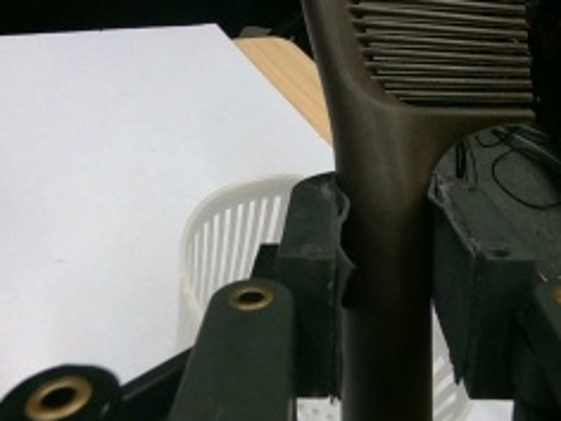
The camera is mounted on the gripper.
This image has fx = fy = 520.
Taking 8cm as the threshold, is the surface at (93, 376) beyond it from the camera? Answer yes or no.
No
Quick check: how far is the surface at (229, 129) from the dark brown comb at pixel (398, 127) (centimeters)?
Estimated: 35.3cm.
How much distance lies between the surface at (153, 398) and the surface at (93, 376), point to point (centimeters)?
Roughly 0.9cm.
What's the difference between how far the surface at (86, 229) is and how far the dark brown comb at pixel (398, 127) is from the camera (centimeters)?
The surface at (86, 229) is farther by 24.3cm.
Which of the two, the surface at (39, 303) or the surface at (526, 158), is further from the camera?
That would be the surface at (526, 158).
